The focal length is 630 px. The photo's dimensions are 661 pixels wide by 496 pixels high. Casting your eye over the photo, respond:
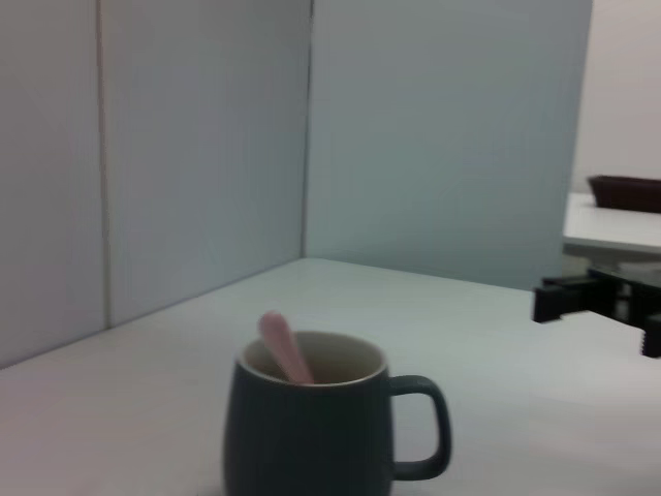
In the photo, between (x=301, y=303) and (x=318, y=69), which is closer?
(x=301, y=303)

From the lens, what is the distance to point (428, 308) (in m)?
0.725

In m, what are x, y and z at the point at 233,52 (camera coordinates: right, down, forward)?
(-0.102, -0.226, 0.719)

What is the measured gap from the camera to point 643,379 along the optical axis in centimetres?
54.7

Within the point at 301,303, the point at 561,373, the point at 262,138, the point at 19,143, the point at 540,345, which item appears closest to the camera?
the point at 19,143

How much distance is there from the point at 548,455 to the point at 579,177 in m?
2.151

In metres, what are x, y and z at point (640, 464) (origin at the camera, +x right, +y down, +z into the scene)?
(0.202, 0.136, 0.404)

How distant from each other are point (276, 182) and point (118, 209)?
28.4 cm

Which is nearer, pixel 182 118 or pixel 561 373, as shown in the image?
pixel 561 373

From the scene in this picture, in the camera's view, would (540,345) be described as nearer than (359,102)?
Yes

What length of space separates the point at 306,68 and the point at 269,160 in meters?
0.151

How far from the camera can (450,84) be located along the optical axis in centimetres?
87.7

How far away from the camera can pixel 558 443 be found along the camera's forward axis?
42.7 cm

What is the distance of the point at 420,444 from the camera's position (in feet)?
1.356

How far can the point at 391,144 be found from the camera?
90.6 cm

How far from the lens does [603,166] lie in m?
2.351

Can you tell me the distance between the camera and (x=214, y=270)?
74.5 cm

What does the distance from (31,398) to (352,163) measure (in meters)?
0.579

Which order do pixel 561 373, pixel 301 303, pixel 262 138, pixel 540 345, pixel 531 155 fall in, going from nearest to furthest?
pixel 561 373, pixel 540 345, pixel 301 303, pixel 262 138, pixel 531 155

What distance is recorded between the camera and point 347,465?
293mm

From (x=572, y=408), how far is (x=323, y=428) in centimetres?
27.4

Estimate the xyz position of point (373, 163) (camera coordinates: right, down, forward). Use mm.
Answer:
(72, -127, 915)

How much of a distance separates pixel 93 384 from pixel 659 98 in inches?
93.09
